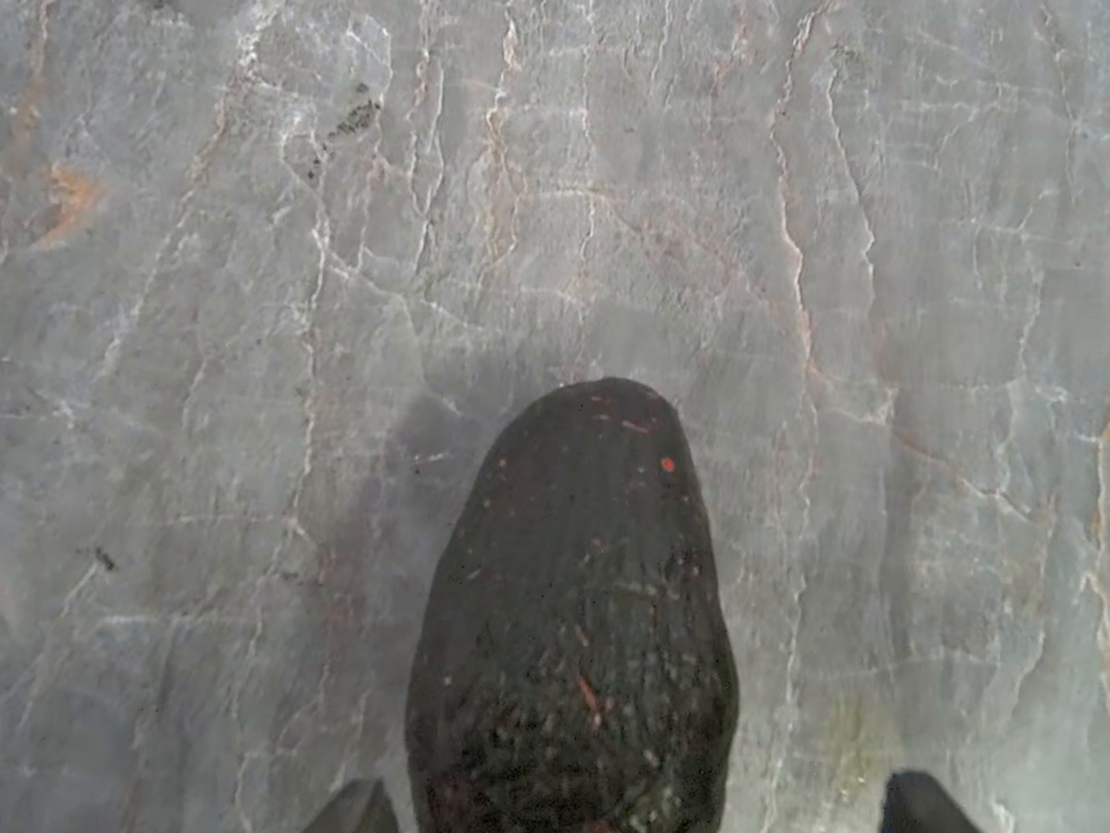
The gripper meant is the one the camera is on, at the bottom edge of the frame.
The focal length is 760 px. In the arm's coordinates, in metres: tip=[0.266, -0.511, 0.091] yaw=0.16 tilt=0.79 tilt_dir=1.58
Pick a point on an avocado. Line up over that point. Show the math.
Avocado: at (575, 664)
Going straight down, the gripper lands at: (609, 827)
Gap right in the picture ≈ -0.004 m
Gap up in the picture ≈ 0.019 m
Picture right, in the arm's axes = (cos(yaw), sin(yaw)) = (cos(0.16), sin(0.16)) = (0.987, 0.159)
Picture up, in the arm's axes = (-sin(yaw), cos(yaw)) = (-0.159, 0.987)
Move = gap right × picture right + gap up × picture up = -0.004 × (0.987, 0.159) + 0.019 × (-0.159, 0.987) = (-0.007, 0.018) m
Target = tip + move = (0.266, -0.511) + (-0.007, 0.018) = (0.259, -0.493) m
Distance to move = √((-0.007)² + 0.018²) = 0.019 m
Lined up before the move (within 0.02 m)? 0.019 < 0.02, so yes
